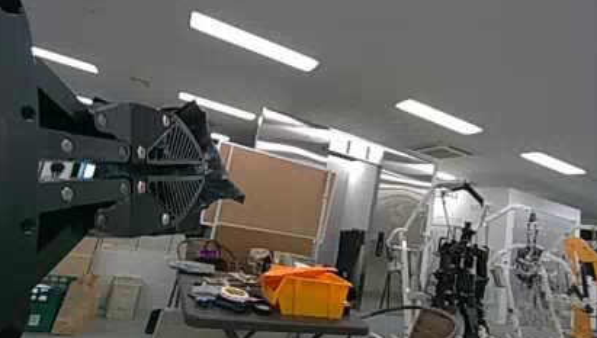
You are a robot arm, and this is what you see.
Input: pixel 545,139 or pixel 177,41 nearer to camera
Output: pixel 177,41
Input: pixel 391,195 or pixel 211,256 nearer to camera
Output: pixel 211,256
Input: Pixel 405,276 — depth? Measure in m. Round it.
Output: 3.3
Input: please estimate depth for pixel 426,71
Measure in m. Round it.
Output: 3.1
